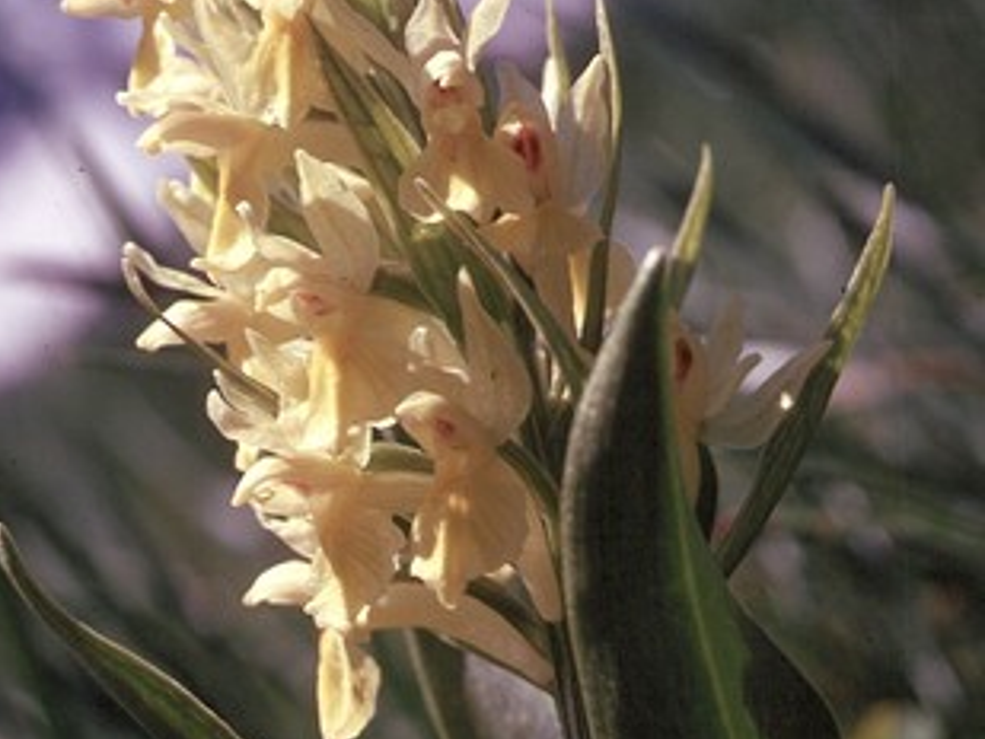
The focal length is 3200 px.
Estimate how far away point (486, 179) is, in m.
0.214
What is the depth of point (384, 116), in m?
0.222
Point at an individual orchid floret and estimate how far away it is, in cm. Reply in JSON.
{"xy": [476, 473], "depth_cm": 21.2}
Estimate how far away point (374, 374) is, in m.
0.217
